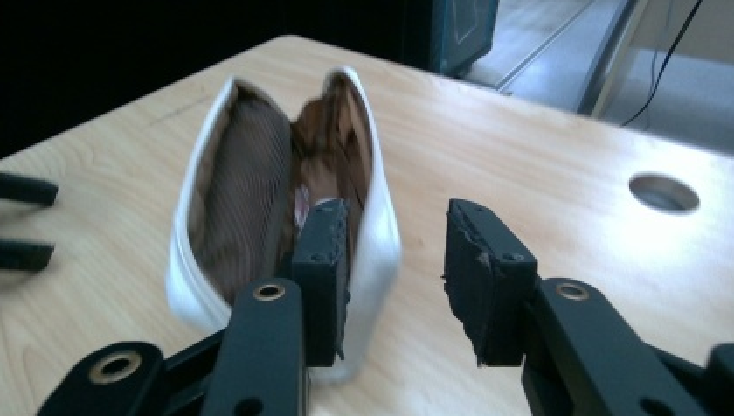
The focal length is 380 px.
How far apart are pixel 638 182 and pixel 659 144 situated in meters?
0.064

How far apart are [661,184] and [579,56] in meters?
1.939

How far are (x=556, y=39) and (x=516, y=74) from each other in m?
0.510

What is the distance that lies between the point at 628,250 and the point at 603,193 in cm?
6.1

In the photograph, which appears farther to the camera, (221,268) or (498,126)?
(498,126)

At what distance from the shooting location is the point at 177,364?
6.0 cm

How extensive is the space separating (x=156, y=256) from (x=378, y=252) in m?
0.214

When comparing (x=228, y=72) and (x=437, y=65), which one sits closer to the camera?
(x=228, y=72)

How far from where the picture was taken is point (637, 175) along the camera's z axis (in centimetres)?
33.0

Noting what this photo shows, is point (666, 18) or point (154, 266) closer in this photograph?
point (154, 266)

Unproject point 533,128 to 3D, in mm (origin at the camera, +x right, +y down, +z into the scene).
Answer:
(171, -81, 388)

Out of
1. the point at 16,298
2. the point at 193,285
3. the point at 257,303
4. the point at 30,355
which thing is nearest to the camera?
the point at 257,303

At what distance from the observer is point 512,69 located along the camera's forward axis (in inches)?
72.73

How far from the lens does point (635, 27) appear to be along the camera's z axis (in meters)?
1.235

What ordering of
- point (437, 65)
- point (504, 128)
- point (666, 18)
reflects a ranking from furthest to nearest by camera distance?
1. point (437, 65)
2. point (666, 18)
3. point (504, 128)

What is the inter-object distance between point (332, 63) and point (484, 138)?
0.257 meters

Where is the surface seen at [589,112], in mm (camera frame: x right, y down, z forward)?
(882, -377, 1496)

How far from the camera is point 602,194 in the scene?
315 mm

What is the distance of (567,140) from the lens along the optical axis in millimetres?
371

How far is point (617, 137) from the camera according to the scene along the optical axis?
371 millimetres

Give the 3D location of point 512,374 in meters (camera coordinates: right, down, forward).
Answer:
(0.083, 0.095, 0.216)

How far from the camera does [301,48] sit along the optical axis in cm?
57.3

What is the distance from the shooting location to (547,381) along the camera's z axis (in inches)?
2.59
